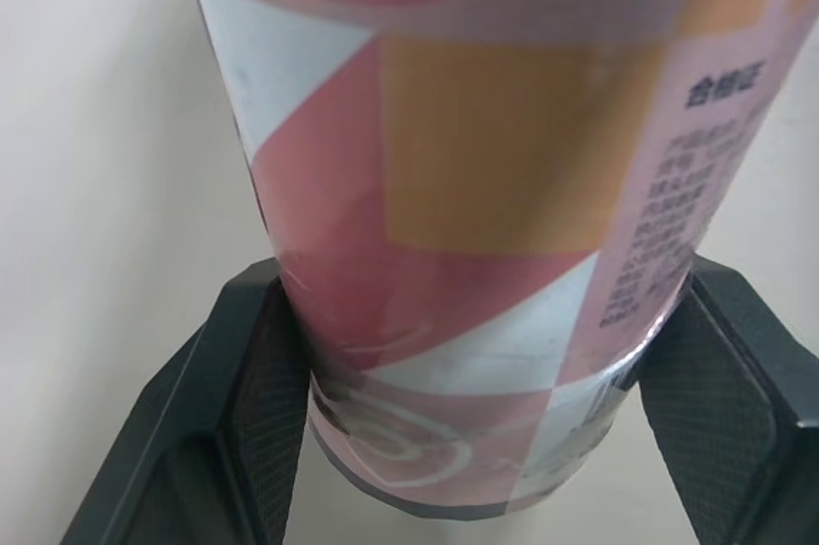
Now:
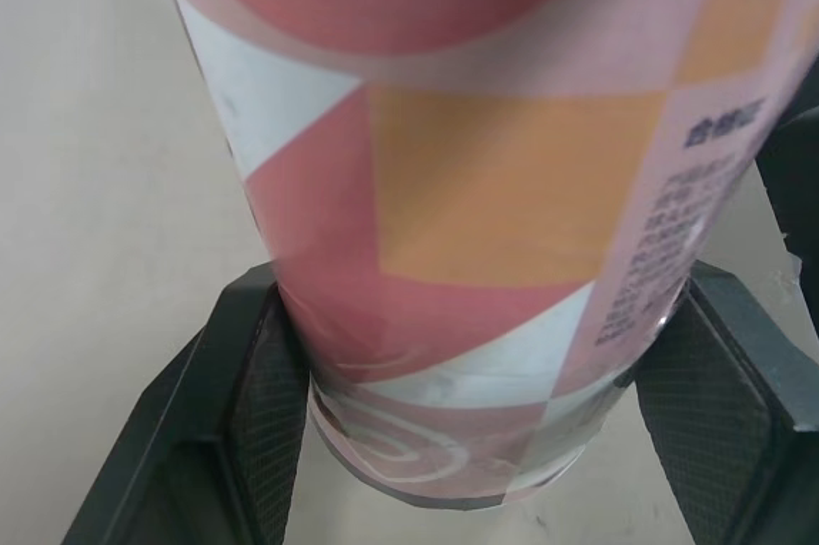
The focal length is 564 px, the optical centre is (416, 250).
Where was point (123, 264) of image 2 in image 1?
hidden
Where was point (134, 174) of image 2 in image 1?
hidden
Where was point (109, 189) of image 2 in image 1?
hidden
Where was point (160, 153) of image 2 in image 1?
hidden
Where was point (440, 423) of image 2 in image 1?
moved
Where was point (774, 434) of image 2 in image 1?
on the gripper
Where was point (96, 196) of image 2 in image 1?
hidden
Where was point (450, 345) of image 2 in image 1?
moved
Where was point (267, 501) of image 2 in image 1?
on the gripper
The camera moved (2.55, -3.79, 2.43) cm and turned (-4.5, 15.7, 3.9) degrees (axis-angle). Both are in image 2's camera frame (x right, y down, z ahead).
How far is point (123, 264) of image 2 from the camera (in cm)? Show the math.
Match in image 1: hidden, so can't triangulate
Depth by eye ≈ 13.6 cm
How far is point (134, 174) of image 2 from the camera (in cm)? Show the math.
Match in image 1: hidden, so can't triangulate
Depth by eye ≈ 14.7 cm
